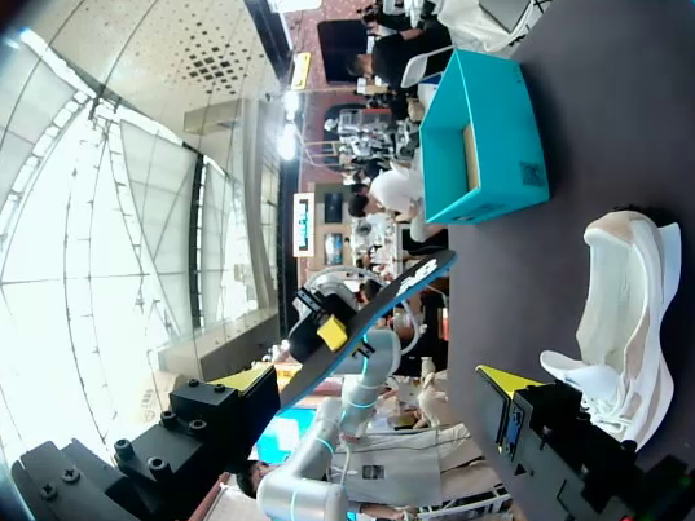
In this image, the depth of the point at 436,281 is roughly 2.64 m.
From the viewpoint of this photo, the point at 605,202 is 0.23 m away.
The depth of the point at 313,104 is 5.87 m.
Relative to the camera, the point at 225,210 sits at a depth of 6.12 m.
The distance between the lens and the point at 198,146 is 5.53 m.
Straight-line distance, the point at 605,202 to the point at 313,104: 6.88 m.
